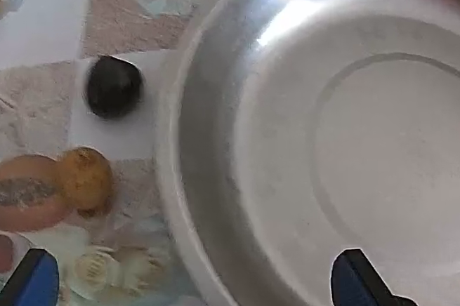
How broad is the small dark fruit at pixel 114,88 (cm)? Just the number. 2.7
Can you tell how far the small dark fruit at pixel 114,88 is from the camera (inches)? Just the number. 7.6
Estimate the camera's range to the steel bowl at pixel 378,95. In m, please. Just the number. 0.198
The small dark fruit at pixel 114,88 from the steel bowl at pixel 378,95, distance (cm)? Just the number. 12.8
